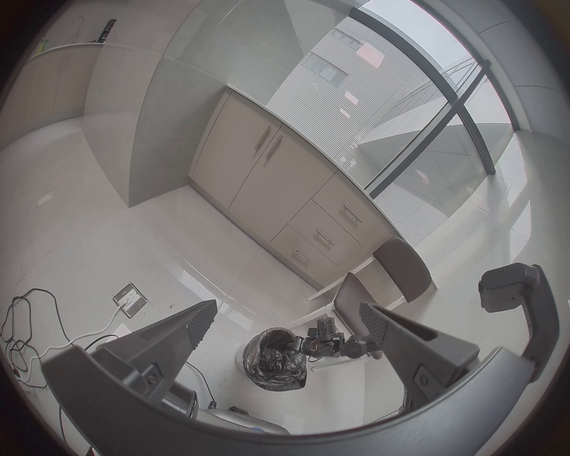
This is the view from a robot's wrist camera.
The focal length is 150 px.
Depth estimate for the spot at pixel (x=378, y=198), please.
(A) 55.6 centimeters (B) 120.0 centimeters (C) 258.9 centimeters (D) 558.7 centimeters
B
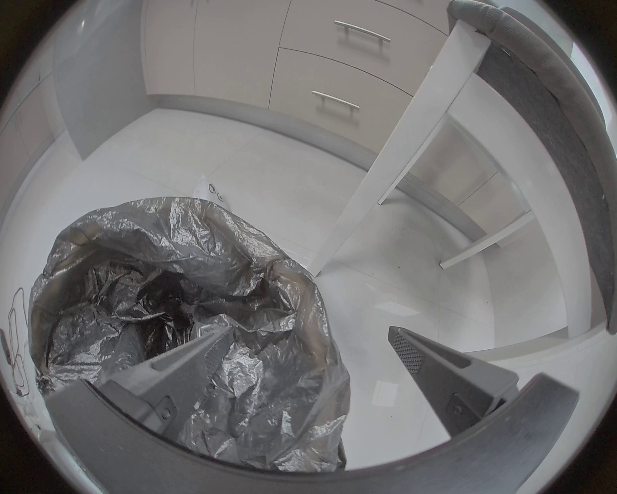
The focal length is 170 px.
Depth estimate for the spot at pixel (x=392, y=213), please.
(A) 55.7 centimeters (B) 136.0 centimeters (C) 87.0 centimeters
A
